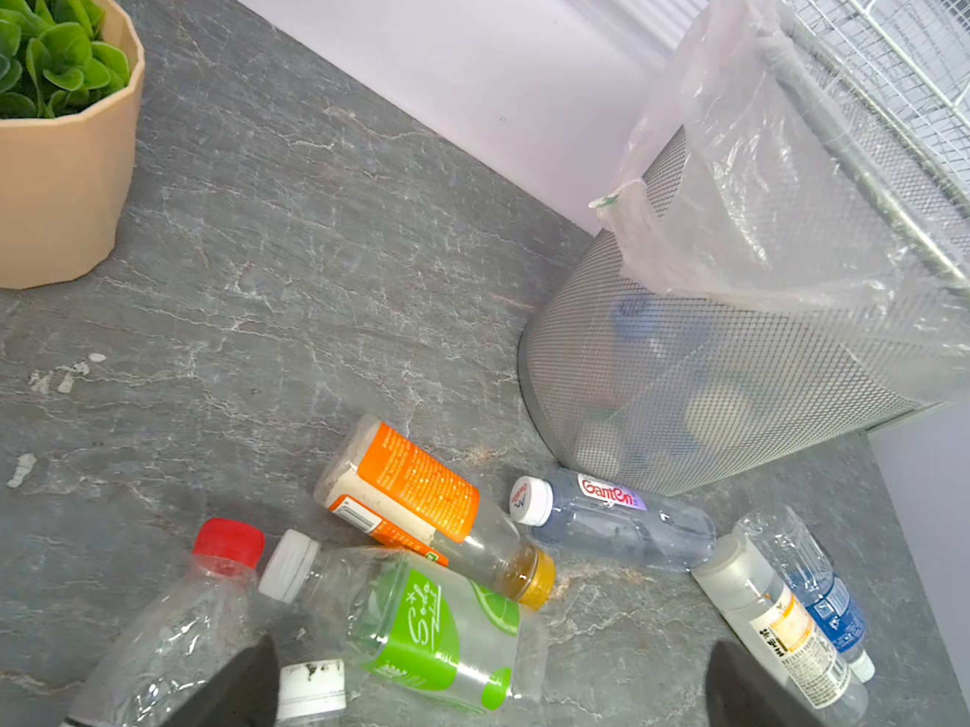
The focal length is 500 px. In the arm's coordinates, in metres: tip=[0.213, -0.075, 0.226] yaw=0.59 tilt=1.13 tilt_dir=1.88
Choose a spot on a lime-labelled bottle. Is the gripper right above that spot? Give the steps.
Lime-labelled bottle: at (423, 626)
Going straight down, the gripper lands at: (253, 726)
Gap right in the picture: about 0.063 m
Gap up in the picture: about 0.040 m
Picture right, in the arm's axes = (cos(yaw), sin(yaw)) = (cos(0.59), sin(0.59)) = (0.831, 0.556)
Picture up, in the arm's axes = (-sin(yaw), cos(yaw)) = (-0.556, 0.831)
Move = gap right * picture right + gap up * picture up = 0.063 * (0.831, 0.556) + 0.040 * (-0.556, 0.831) = (0.030, 0.068) m
New position = tip + move = (0.213, -0.075) + (0.030, 0.068) = (0.243, -0.007) m
Distance to move = sqrt(0.030^2 + 0.068^2) = 0.074 m
Lined up (within 0.02 m)? 0.074 >= 0.02, so no
